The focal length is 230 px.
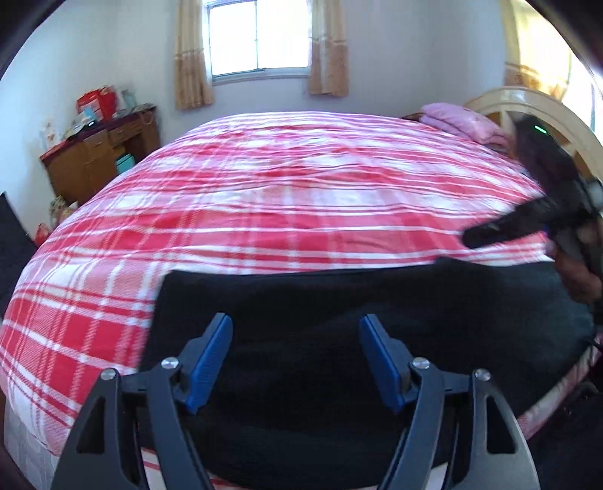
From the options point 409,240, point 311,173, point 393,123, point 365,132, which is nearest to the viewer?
point 409,240

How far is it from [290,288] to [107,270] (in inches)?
7.09

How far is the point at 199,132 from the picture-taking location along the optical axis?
792 millimetres

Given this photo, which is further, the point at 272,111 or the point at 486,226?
the point at 272,111

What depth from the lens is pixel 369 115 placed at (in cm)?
118.9

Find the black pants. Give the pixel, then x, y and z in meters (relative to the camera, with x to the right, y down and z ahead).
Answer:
(339, 302), at (0.032, 0.031, 0.157)

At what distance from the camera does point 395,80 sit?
1673mm

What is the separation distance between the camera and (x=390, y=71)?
1.614 m

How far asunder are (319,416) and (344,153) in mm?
491

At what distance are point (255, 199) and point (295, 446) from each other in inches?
10.84

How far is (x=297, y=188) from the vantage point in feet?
1.067

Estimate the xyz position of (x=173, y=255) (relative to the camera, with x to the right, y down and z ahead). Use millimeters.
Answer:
(-115, -1, 198)

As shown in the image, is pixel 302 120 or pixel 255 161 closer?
pixel 255 161

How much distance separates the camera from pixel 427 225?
0.260m

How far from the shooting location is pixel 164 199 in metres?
0.292

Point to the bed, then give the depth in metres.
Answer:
(264,196), 0.304 metres

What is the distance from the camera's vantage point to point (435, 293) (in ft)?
0.528

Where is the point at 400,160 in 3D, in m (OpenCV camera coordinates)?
(0.250, -0.228, 0.467)

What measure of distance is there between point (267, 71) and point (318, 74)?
0.503 metres

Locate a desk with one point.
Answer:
[94,158]
